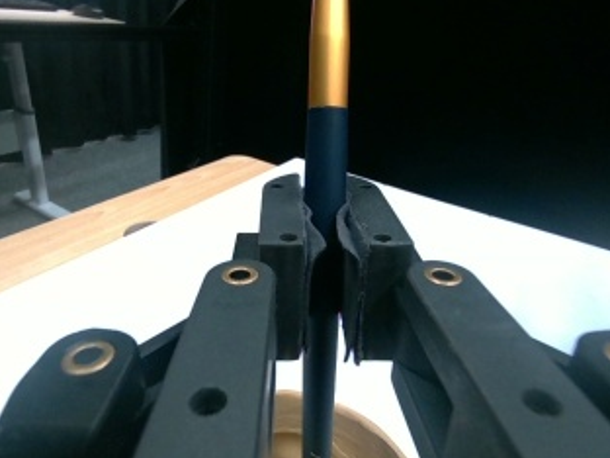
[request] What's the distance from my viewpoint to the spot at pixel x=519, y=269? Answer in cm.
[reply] 39.8
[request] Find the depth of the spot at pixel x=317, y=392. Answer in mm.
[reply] 107
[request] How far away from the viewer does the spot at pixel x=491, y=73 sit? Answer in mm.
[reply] 633
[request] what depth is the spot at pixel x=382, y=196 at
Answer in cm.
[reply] 10.4
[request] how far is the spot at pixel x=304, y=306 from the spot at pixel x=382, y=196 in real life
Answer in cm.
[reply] 3.6
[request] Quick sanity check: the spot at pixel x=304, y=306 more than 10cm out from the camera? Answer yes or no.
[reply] No
